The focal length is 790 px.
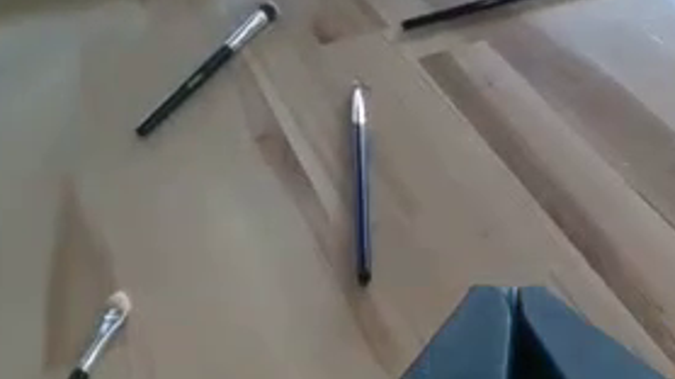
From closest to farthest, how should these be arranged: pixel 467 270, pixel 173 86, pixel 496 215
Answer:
pixel 467 270 → pixel 496 215 → pixel 173 86

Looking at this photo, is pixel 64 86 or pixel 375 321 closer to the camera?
pixel 375 321

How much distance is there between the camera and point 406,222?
35.1cm

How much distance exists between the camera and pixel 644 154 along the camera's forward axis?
14.41 inches

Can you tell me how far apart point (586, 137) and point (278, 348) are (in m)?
0.185

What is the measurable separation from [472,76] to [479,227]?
119mm

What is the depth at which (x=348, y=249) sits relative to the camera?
344 mm

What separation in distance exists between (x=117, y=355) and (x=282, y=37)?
0.232 m

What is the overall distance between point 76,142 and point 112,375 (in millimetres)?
156

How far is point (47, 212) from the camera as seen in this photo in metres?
0.383

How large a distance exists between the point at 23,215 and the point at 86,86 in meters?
0.104

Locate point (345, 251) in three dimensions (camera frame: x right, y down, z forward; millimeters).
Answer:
(5, 27, 343)

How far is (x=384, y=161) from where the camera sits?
38.5cm

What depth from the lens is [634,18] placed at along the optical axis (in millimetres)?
460

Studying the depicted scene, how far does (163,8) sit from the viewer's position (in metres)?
0.520

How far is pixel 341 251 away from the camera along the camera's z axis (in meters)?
0.343

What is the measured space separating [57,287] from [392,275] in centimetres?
14.0

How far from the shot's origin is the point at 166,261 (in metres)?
0.351

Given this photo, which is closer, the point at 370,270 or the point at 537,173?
the point at 370,270

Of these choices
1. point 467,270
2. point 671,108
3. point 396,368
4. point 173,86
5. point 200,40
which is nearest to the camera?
point 396,368

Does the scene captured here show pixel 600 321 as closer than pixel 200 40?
Yes

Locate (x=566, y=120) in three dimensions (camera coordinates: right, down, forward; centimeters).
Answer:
(11.8, -3.6, 39.2)

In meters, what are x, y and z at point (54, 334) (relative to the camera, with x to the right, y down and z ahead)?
(-0.110, 0.057, 0.328)
